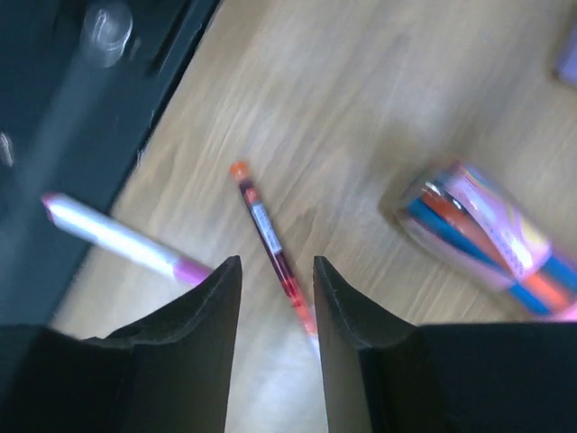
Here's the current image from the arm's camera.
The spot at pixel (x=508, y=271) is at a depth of seventeen centimetres.
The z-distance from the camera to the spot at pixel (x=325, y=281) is eleven centimetres.
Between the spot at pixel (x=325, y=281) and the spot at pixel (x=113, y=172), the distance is eighteen centimetres.
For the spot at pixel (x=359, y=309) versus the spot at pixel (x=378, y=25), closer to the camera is the spot at pixel (x=359, y=309).
